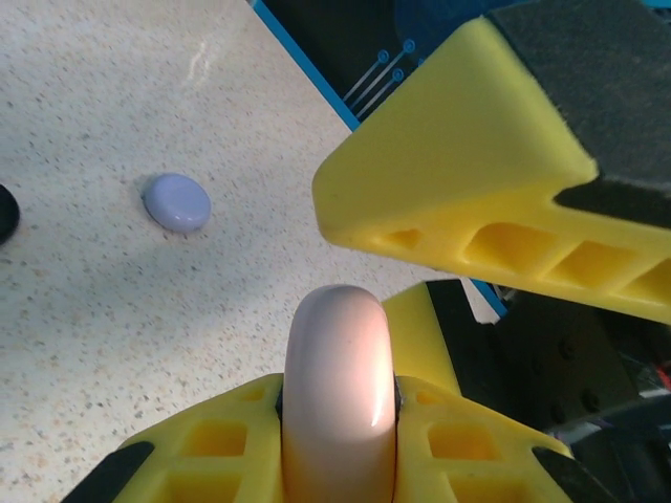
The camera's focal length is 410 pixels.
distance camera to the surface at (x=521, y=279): 6.3 centimetres
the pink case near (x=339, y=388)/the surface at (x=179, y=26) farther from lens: The surface at (x=179, y=26)
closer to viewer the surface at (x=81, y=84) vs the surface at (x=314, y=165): The surface at (x=81, y=84)
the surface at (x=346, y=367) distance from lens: 6.7 centimetres
